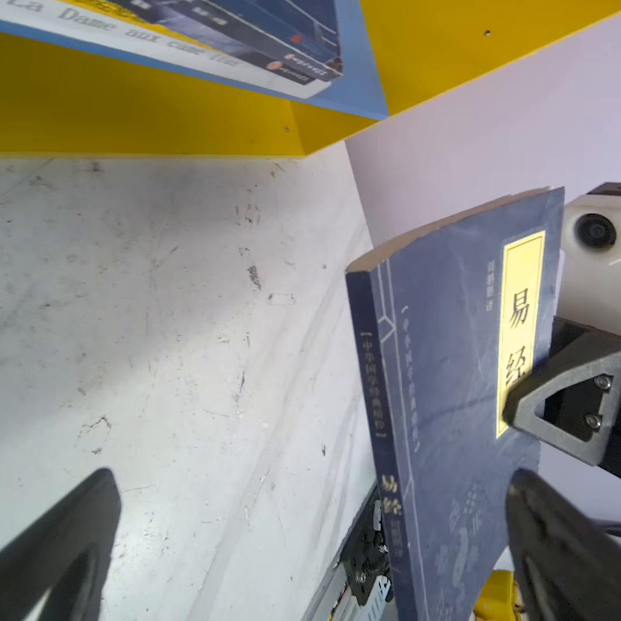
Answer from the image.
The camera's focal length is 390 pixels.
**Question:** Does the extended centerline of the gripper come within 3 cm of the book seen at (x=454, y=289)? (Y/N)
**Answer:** N

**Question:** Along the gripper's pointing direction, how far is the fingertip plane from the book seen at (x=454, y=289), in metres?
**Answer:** The book seen at (x=454, y=289) lies ahead of the gripper tips, along the gripper axis, by 0.060 m.

